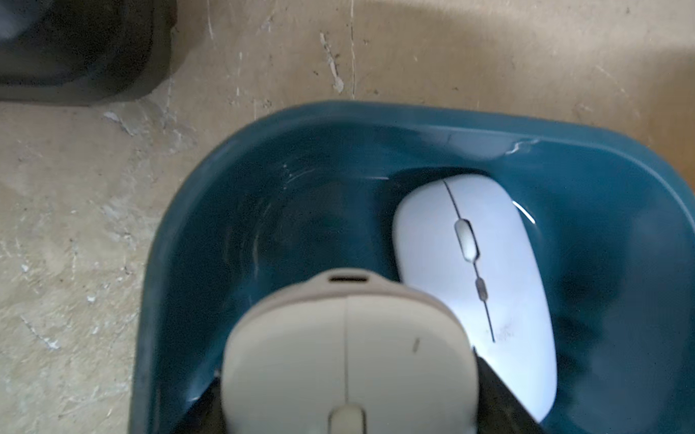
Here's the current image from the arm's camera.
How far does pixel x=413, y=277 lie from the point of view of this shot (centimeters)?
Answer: Around 13.8 centimeters.
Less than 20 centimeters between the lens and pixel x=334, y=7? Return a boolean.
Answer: true
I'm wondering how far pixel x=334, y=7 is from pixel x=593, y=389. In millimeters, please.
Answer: Somewhere around 184 millimeters.
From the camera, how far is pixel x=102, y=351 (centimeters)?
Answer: About 15.4 centimeters.
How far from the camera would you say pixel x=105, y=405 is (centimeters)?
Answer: 15.6 centimeters.
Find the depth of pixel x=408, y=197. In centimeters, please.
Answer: Somewhere near 14.3 centimeters.
